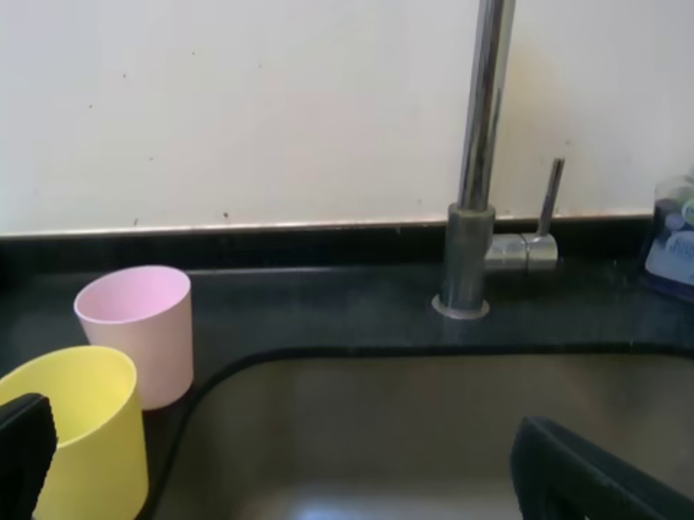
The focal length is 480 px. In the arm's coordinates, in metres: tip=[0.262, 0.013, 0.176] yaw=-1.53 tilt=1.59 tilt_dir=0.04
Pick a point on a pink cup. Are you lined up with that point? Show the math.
Pink cup: at (136, 331)
Spot straight below the gripper: below the image
Offset right in the image ≈ -0.102 m
Offset up in the image ≈ 0.161 m
Image right, in the arm's axes = (cos(yaw), sin(yaw)) = (cos(-1.53), sin(-1.53)) = (0.041, -0.999)
Image up, in the arm's axes = (-sin(yaw), cos(yaw)) = (0.999, 0.041)
Move = offset right × image right + offset up × image up = -0.102 × (0.041, -0.999) + 0.161 × (0.999, 0.041) = (0.157, 0.108) m
Target = tip + move = (0.262, 0.013) + (0.157, 0.108) = (0.419, 0.121) m
Distance to move = √(0.157² + 0.108²) = 0.191 m
Lined up (within 0.02 m)? 0.191 ≥ 0.02, so no
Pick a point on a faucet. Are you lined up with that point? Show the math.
Faucet: at (480, 159)
Spot straight below the gripper: below the image
Offset right in the image ≈ 0.143 m
Offset up in the image ≈ 0.286 m
Image right, in the arm's axes = (cos(yaw), sin(yaw)) = (cos(-1.53), sin(-1.53)) = (0.041, -0.999)
Image up, in the arm's axes = (-sin(yaw), cos(yaw)) = (0.999, 0.041)
Move = offset right × image right + offset up × image up = 0.143 × (0.041, -0.999) + 0.286 × (0.999, 0.041) = (0.292, -0.131) m
Target = tip + move = (0.262, 0.013) + (0.292, -0.131) = (0.554, -0.118) m
Distance to move = √(0.292² + (-0.131)²) = 0.320 m
Lined up (within 0.02 m)? 0.320 ≥ 0.02, so no
